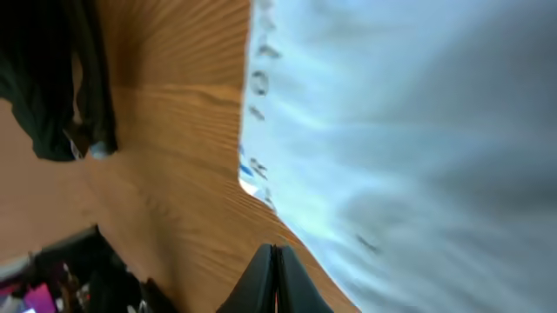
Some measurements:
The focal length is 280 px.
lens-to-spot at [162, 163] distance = 353 millimeters
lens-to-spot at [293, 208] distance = 165 millimeters
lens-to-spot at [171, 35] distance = 264 millimeters
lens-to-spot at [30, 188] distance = 724 millimeters
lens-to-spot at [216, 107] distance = 241 millimeters
